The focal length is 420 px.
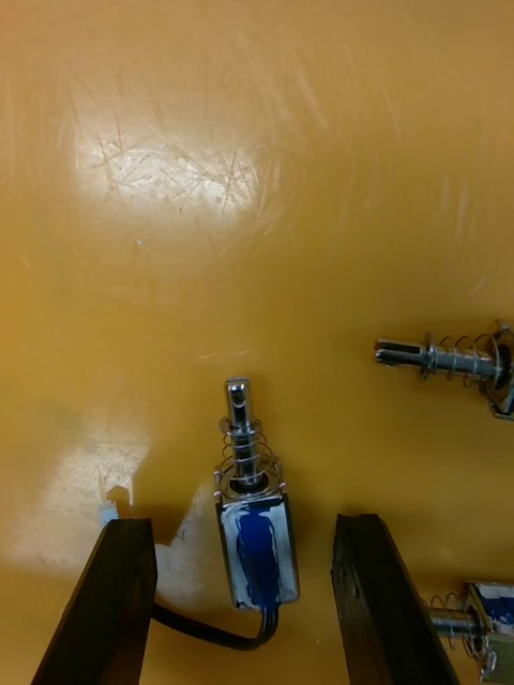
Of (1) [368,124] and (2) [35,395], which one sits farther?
(2) [35,395]

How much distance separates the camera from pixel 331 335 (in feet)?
0.295

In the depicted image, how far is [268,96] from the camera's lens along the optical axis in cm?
8.1

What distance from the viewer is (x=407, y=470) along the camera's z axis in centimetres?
9.6

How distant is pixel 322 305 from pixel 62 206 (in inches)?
2.33

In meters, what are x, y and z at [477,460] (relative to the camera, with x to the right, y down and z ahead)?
(0.051, 0.029, 0.093)

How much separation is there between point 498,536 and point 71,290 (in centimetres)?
11.4

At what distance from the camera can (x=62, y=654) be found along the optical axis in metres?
0.068

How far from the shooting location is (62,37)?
8.2 cm

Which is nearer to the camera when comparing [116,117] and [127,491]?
[116,117]

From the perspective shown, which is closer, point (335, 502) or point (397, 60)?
point (397, 60)

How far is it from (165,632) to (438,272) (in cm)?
11.7

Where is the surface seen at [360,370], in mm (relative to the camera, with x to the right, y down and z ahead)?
(25, 8, 91)

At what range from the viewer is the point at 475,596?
0.097 m

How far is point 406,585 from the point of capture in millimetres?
77

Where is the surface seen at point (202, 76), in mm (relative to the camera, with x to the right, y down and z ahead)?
(-9, -50, 81)

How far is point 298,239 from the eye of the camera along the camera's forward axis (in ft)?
0.282

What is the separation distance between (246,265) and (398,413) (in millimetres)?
46

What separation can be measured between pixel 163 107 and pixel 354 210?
0.043 meters

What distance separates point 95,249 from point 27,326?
25mm

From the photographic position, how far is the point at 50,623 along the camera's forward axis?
11.9 centimetres
